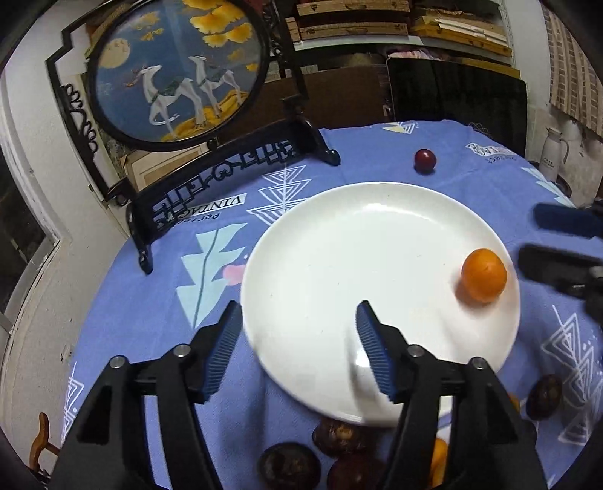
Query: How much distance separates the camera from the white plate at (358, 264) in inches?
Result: 8.9
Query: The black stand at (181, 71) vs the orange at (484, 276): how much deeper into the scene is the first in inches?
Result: 4.3
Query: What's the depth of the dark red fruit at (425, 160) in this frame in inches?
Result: 12.1
